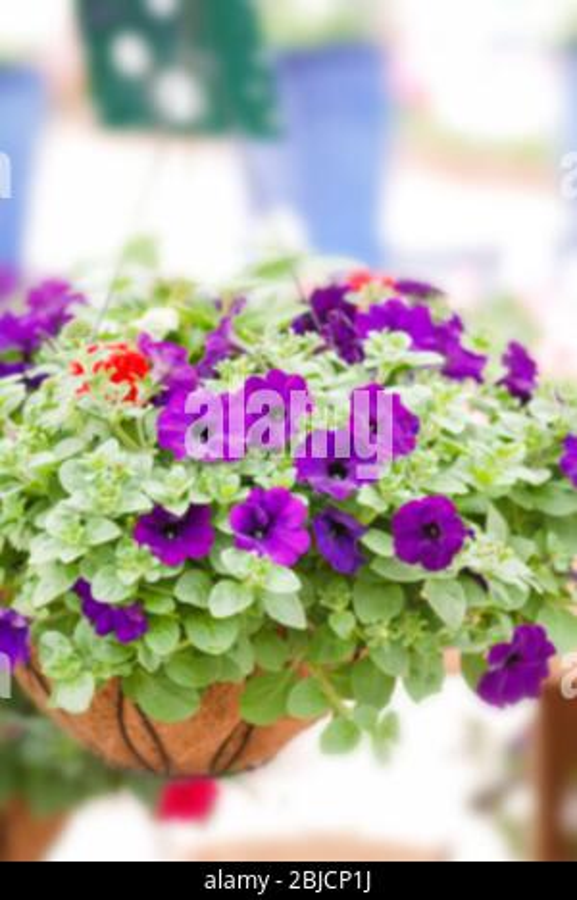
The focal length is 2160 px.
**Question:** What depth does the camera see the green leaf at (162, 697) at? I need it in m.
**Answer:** Roughly 1.69 m.

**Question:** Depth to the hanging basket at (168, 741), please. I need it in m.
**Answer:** Roughly 1.79 m.

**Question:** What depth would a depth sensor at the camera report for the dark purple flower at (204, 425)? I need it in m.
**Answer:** Roughly 1.70 m.

